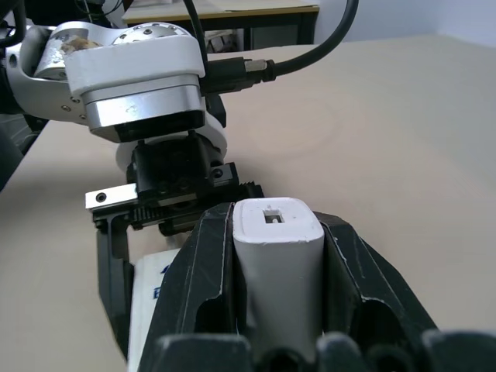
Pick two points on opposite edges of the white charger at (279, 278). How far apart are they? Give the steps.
Actual span ≈ 1.8 cm
Edge pixels: (244, 278), (322, 278)
Apparent span = 322 - 244 = 78 px
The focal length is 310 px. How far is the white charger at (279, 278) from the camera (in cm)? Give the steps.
Depth = focal length * actual span / apparent span = 310 * 1.8 / 78 = 7.2 cm
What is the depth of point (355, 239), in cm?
7.2
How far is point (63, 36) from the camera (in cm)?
20.0
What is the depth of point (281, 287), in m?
0.070
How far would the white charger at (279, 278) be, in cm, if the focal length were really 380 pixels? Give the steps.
Depth = focal length * actual span / apparent span = 380 * 1.8 / 78 = 8.8 cm
